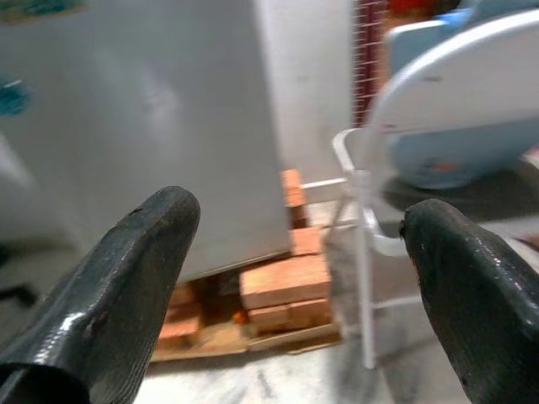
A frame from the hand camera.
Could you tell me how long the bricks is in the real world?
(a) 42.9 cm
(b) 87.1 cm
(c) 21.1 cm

(c) 21.1 cm

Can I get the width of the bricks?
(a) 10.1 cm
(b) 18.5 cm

(a) 10.1 cm

